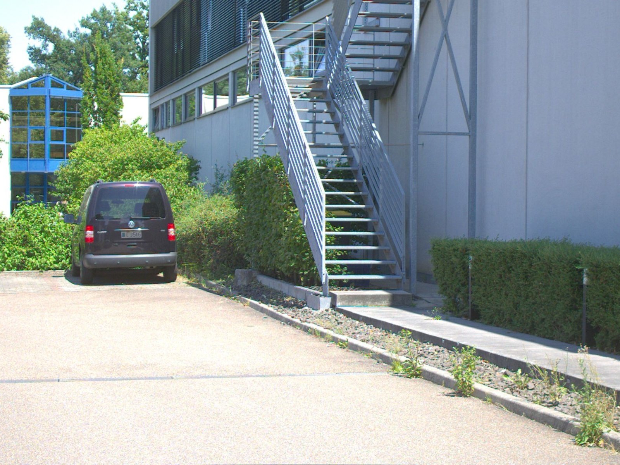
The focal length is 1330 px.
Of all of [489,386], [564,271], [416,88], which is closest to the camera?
[489,386]

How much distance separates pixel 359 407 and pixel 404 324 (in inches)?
172

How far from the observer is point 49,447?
8485 mm

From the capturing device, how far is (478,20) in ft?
60.6

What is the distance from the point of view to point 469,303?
15686 mm

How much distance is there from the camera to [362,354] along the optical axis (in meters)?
13.8

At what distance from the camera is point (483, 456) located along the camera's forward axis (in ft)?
27.3

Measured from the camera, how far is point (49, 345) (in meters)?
14.8

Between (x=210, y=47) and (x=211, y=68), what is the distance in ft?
6.38

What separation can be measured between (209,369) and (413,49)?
10.2 meters

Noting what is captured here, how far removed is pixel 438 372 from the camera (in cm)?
1178

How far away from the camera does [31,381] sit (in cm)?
1168

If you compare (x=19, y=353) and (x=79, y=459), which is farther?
(x=19, y=353)

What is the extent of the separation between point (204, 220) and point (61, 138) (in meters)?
49.7

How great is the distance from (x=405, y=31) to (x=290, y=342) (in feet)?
24.0

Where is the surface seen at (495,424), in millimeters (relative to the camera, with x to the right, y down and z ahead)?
(1324, 1370, 9525)

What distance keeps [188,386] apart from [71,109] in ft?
212

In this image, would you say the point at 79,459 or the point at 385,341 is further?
the point at 385,341

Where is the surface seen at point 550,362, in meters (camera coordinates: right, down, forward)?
(2.04, 1.09, 11.26)

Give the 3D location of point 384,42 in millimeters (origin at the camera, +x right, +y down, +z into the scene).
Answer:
(1289, -3250, 22834)

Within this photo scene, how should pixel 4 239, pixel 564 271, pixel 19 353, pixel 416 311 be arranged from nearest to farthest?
pixel 564 271 → pixel 19 353 → pixel 416 311 → pixel 4 239

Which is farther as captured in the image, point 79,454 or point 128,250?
point 128,250

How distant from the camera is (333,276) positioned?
18841mm
